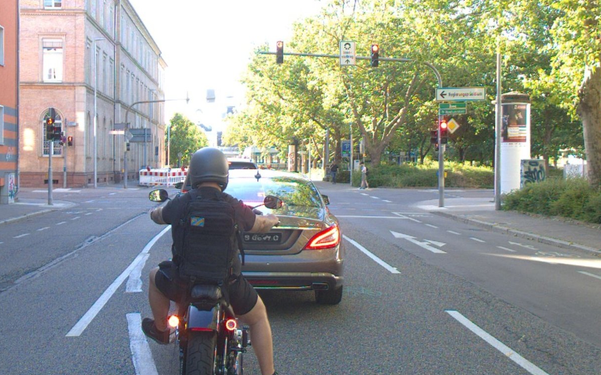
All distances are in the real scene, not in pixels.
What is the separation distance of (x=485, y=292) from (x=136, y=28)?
63.8 m

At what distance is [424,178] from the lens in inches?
2094

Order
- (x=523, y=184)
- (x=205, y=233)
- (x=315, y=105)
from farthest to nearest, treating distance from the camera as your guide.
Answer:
(x=315, y=105) → (x=523, y=184) → (x=205, y=233)

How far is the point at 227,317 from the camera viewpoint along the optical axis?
4601 mm

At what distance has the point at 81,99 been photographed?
47232mm

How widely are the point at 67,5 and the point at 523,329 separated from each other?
144 feet

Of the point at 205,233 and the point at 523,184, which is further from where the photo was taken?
the point at 523,184

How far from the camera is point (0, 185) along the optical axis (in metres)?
28.5

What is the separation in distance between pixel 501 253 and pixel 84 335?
9.66m

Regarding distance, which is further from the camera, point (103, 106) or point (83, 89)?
point (103, 106)

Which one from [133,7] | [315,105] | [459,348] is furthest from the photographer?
[315,105]

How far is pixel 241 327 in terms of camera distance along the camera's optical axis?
15.1ft

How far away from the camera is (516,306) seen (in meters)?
9.06

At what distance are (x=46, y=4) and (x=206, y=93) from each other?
1116 cm

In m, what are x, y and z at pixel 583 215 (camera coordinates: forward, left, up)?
(21.09, -7.24, -0.67)

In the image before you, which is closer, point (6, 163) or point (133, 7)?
point (6, 163)

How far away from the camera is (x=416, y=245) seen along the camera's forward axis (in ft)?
52.1

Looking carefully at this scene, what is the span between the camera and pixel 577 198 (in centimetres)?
2137

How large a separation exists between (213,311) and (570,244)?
45.0ft

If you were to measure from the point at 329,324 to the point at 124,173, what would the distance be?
5612 cm

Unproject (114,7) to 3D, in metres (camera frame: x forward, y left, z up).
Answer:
(59.30, 13.99, 12.92)

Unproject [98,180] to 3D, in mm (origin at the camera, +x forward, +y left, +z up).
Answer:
(52585, 13409, 432)

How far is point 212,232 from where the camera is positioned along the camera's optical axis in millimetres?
4761
